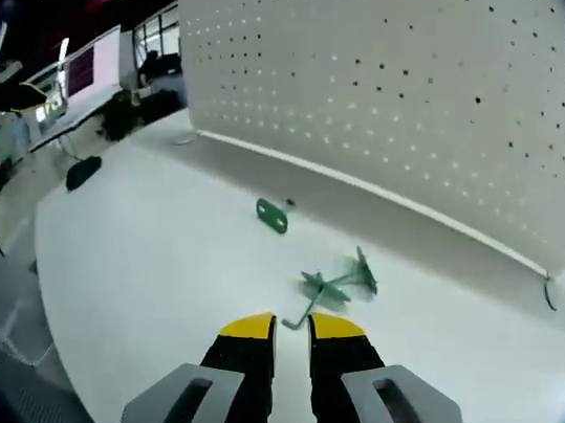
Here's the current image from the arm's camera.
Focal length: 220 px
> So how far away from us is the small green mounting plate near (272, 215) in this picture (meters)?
Its depth is about 0.216 m.
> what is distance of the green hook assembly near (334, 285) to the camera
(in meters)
That's 0.172 m.
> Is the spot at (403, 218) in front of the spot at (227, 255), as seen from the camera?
nope
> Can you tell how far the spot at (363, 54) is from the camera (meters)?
Its depth is about 0.171 m.
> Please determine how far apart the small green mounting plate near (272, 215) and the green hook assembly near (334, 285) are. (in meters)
Best guess: 0.089 m.
